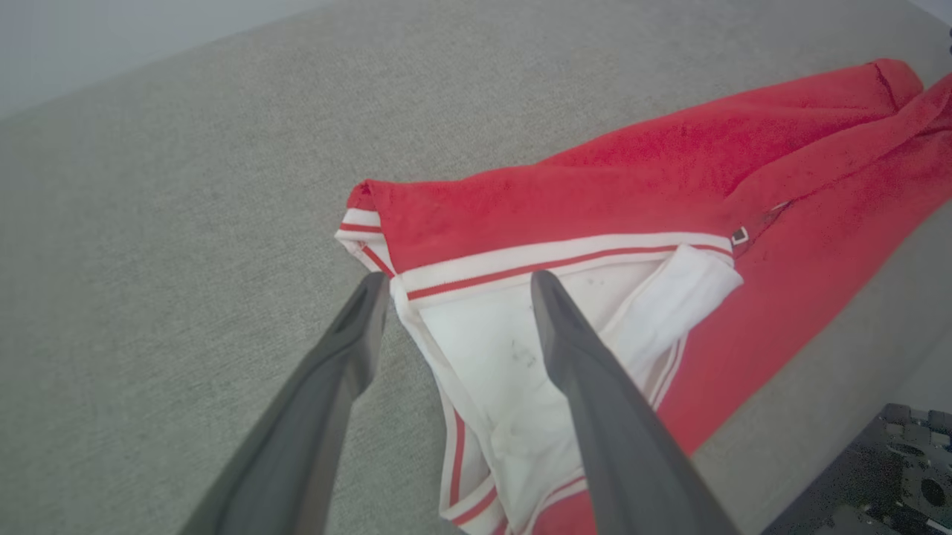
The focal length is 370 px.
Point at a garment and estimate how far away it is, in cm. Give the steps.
Pixel: (632, 178)
Endpoints: (636, 125), (709, 436)
Size in the image = √((709 - 636)² + (436 - 125)²) = 319 px
True size ≈ 18.3 cm
Distance = focal length × true size / size in the image = 370 × 18.3 / 319 = 21.2 cm
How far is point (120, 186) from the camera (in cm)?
22.5
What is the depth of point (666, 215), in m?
0.204
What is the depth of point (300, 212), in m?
0.211
